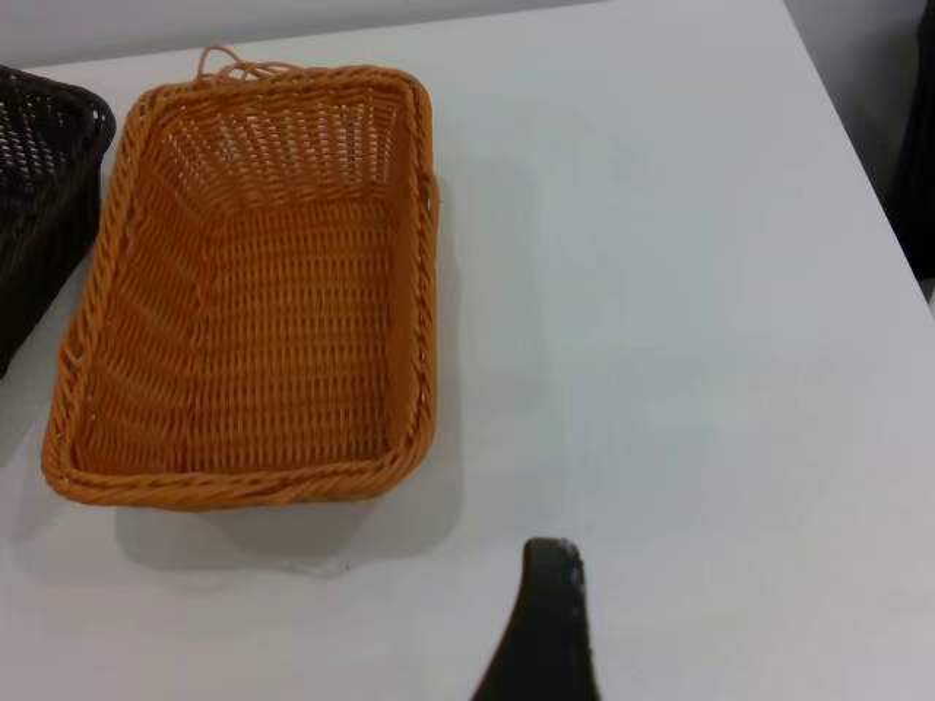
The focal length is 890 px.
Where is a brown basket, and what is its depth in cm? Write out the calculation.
Pixel: (249, 351)
Endpoints: (92, 272), (434, 298)
Size in the image = √((434 - 92)² + (298 - 272)²) = 343 px
True size ≈ 20.2 cm
Distance from the camera = focal length × true size / size in the image = 890 × 20.2 / 343 = 52.4 cm
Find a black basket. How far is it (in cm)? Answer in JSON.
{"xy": [56, 124], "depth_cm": 62.9}
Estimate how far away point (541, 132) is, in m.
0.65
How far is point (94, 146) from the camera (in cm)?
59.2
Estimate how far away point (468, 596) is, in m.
0.48
